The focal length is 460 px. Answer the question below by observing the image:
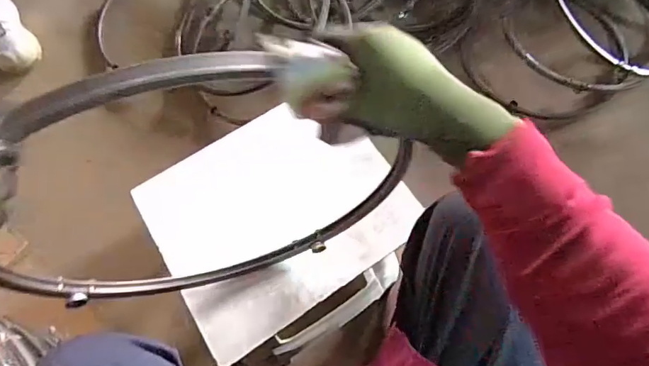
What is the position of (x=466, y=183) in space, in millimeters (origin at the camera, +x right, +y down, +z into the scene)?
(91, 0, 287)

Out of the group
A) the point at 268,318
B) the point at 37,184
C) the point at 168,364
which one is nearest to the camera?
the point at 168,364

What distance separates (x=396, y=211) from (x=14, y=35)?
103.1 centimetres

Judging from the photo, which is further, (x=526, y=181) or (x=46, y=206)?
(x=46, y=206)

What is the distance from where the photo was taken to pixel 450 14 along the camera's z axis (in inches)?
42.91

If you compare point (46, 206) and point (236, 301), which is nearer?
point (236, 301)

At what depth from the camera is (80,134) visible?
1.026 metres

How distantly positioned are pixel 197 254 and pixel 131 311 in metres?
0.334

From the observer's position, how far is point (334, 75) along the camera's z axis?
0.985 ft

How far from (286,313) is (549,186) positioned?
0.425 metres

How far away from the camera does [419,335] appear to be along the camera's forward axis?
49.3cm

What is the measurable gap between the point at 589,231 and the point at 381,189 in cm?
29.4

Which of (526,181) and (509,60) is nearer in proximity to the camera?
(526,181)

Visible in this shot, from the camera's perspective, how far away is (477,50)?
1082 mm

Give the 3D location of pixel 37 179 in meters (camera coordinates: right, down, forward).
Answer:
(-0.577, -0.011, 0.999)

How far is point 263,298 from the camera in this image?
0.603m

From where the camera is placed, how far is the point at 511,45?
3.383ft

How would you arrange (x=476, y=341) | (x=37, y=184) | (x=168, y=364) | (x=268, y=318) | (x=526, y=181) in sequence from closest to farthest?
(x=526, y=181) < (x=476, y=341) < (x=168, y=364) < (x=268, y=318) < (x=37, y=184)

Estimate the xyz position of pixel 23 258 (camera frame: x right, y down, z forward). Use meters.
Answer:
(-0.579, 0.143, 0.969)

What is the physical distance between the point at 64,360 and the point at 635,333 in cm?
46.2

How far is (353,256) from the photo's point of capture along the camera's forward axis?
2.081 ft

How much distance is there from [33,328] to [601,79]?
4.083 feet

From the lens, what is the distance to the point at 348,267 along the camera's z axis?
630 millimetres
